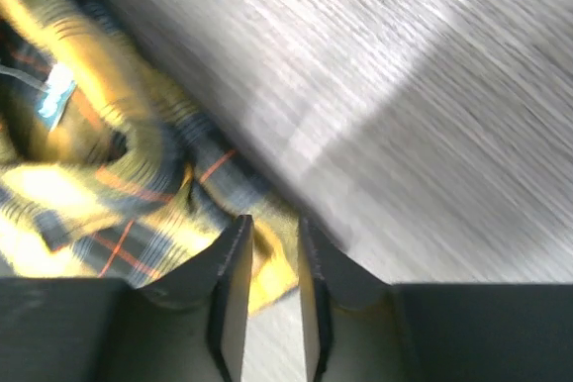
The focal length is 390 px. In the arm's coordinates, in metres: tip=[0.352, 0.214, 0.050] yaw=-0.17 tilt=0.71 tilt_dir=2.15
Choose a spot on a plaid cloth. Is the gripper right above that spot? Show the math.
Plaid cloth: at (119, 191)
Where the gripper would land: (315, 191)
Offset right in the picture ≈ -0.073 m
Offset up in the picture ≈ 0.002 m
Picture right, in the arm's axes = (cos(yaw), sin(yaw)) = (cos(-0.17), sin(-0.17)) = (0.986, -0.169)
Picture up, in the arm's axes = (-sin(yaw), cos(yaw)) = (0.169, 0.986)
Move = offset right × picture right + offset up × picture up = -0.073 × (0.986, -0.169) + 0.002 × (0.169, 0.986) = (-0.072, 0.014) m
New position = tip + move = (0.352, 0.214) + (-0.072, 0.014) = (0.280, 0.228) m
Length of the move = √((-0.072)² + 0.014²) = 0.073 m
Lined up (within 0.02 m)? 0.073 ≥ 0.02, so no
